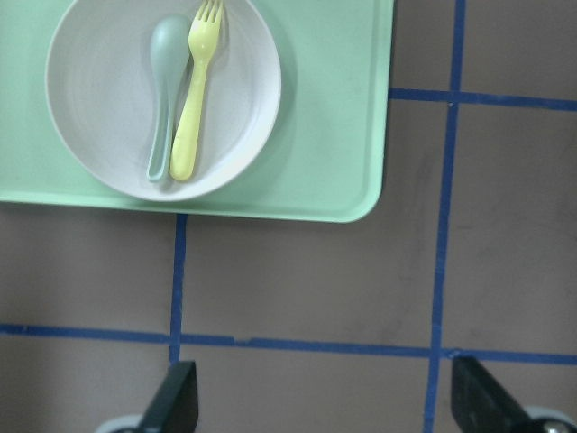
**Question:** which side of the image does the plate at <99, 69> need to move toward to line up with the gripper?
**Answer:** Right.

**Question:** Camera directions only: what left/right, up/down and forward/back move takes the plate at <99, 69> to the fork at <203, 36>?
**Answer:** 0.095 m right, then 0.025 m up, then 0.012 m back.

